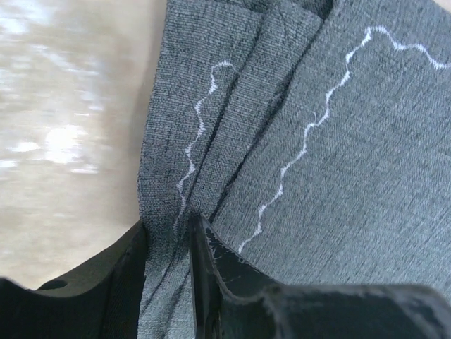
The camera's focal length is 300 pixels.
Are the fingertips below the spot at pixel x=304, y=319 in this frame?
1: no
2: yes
1
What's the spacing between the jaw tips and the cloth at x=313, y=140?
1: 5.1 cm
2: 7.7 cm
2
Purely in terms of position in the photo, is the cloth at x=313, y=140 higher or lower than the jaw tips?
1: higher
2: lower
1
